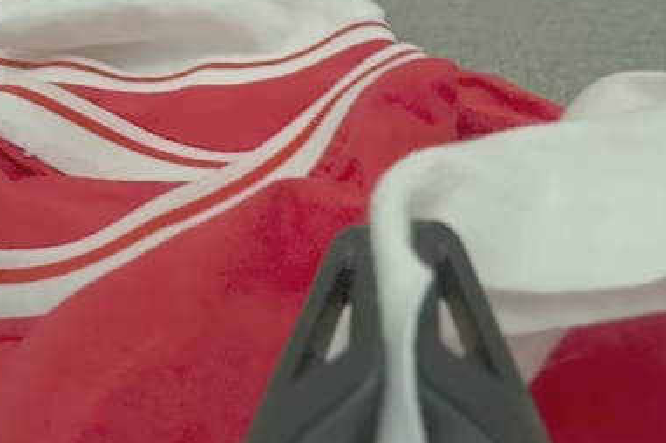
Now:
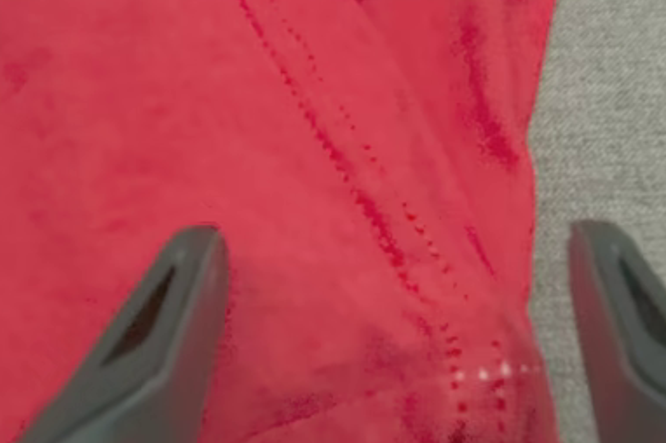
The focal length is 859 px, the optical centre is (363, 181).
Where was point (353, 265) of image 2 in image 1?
out of view
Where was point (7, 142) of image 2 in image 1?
out of view
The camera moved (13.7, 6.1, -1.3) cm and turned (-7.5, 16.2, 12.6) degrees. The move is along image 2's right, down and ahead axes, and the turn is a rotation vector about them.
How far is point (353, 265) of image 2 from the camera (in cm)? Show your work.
Same point in image 1: out of view, so can't triangulate
Depth by eye: about 11.2 cm
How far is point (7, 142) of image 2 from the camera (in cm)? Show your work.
Same point in image 1: out of view, so can't triangulate
Depth by eye: about 13.7 cm
